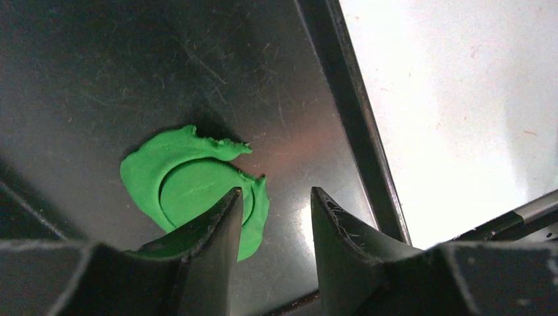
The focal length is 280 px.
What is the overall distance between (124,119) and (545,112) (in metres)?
0.310

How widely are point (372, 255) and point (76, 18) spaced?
17.8 cm

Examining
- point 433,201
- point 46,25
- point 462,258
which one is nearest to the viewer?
point 462,258

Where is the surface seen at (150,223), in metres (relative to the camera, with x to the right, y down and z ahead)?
(-0.096, 0.048, 0.207)

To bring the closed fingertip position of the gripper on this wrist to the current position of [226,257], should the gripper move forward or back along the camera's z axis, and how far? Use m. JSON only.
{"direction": "back", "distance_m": 0.052}

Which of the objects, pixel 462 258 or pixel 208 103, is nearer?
pixel 462 258

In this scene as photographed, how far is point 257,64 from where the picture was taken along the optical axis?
170 mm

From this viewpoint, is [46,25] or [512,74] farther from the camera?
[512,74]

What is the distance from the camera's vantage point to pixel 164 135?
0.177 meters

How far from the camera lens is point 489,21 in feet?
0.597

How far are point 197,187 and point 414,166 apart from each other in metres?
0.167

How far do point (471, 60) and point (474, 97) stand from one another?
28 mm

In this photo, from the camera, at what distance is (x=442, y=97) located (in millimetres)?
201

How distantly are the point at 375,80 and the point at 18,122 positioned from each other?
21.9cm

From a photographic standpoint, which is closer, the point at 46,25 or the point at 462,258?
the point at 462,258

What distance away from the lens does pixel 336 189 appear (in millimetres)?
221

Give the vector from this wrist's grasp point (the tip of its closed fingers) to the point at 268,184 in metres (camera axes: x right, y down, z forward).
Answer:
(-0.007, 0.001, 0.060)

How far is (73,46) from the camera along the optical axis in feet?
0.493

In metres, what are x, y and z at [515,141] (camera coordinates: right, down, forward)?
(0.193, -0.014, 0.230)

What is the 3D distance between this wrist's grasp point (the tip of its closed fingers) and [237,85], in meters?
0.072

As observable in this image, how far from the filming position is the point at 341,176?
0.710ft

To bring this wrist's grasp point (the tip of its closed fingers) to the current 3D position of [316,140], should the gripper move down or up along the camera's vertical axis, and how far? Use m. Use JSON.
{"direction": "up", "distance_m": 0.030}

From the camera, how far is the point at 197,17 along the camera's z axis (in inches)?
6.07

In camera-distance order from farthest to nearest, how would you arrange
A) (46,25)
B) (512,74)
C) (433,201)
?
(433,201)
(512,74)
(46,25)

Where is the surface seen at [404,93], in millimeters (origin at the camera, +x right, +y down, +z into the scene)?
(85, -45, 195)

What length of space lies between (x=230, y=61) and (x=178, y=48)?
3.0cm

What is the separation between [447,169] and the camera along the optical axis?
23.1 centimetres
